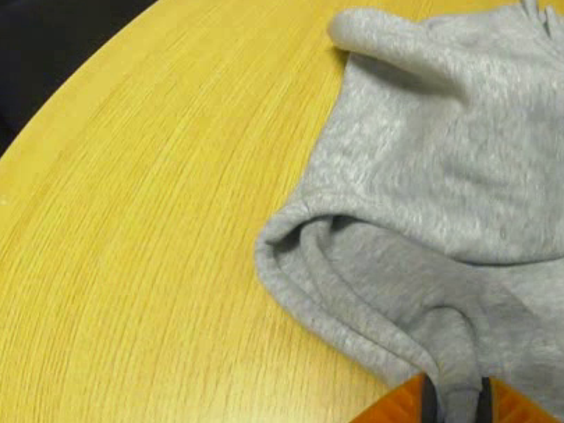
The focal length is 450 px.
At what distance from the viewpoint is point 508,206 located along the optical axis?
0.190 metres

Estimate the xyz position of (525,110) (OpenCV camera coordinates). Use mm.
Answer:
(114, -57, 186)

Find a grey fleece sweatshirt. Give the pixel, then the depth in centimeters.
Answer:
(550, 237), 18.7 centimeters

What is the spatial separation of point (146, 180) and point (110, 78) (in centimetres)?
14.5

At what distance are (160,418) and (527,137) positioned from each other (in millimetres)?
230

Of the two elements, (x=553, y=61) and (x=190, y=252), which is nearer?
(x=190, y=252)

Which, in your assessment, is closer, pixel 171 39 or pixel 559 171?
pixel 559 171

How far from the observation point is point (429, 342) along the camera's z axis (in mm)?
156

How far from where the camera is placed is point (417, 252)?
193 millimetres

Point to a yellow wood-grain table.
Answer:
[131,278]

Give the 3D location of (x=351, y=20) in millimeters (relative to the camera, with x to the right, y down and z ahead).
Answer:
(37, -143, 271)

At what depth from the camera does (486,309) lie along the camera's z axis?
166 mm

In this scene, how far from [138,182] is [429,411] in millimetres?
219

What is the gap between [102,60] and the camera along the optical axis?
1.204 ft

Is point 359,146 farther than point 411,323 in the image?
Yes

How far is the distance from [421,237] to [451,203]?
2.4 centimetres

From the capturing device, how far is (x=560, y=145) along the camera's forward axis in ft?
0.616

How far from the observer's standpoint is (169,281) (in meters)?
0.223

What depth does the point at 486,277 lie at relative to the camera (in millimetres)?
183
